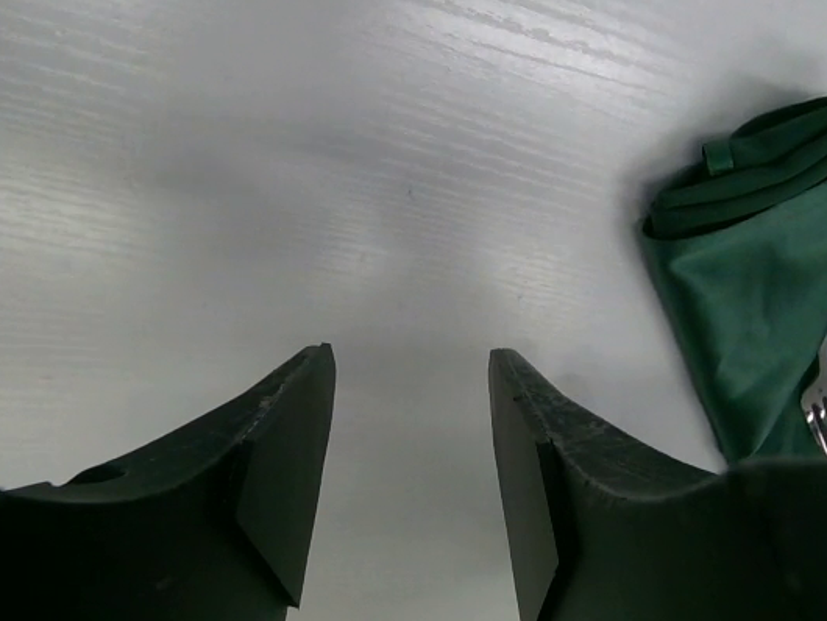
> how far the cloth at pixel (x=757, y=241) from gripper fingers
Answer in metres.
about 0.148m
> How far should I advance the hand so its fingertips are level with the fork (metres)?
about 0.068m
> Find the left/right offset of the fork relative to the tips of the gripper. Answer in metres.
right 0.205m
